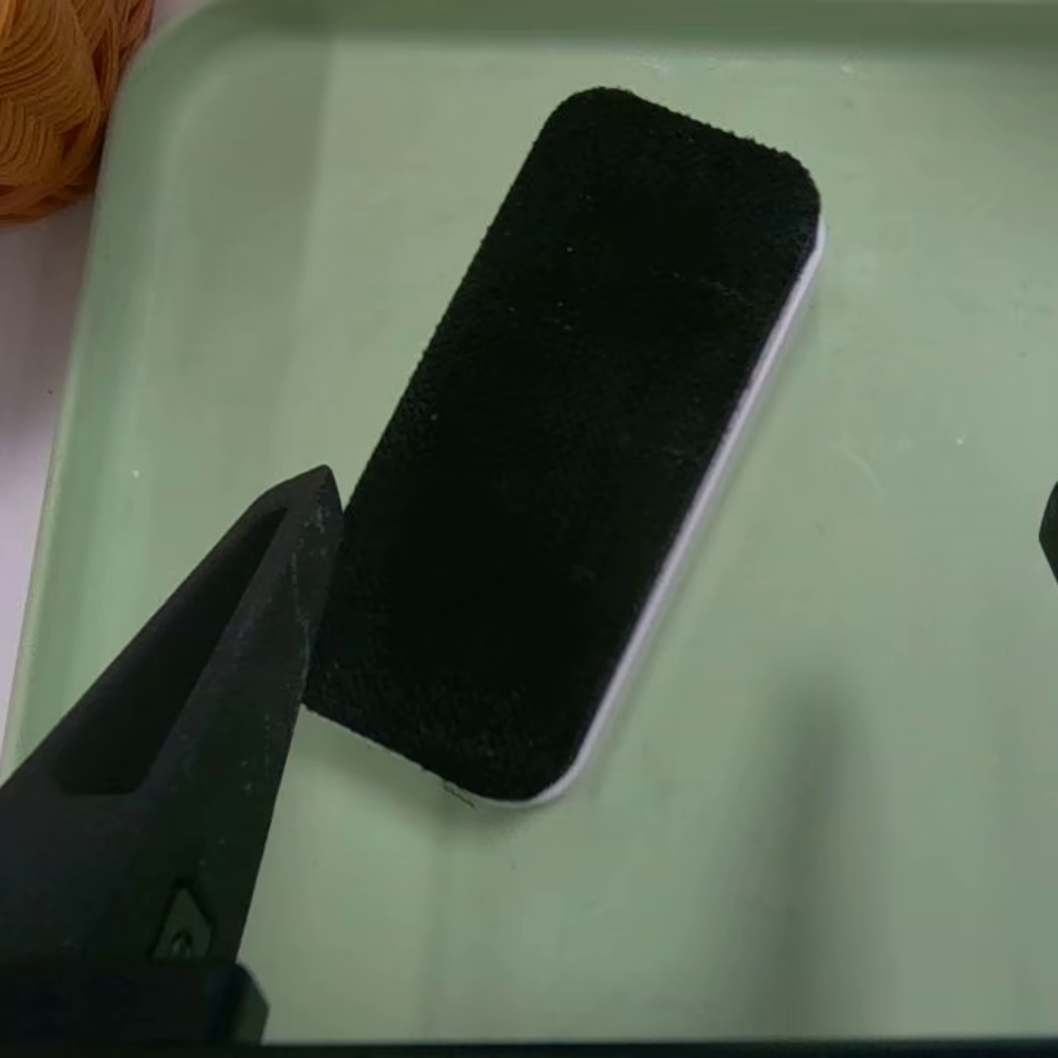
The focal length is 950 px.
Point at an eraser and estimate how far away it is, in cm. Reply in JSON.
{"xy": [567, 443], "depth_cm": 16.8}
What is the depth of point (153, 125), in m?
0.21
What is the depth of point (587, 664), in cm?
16.3
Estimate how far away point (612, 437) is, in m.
0.17
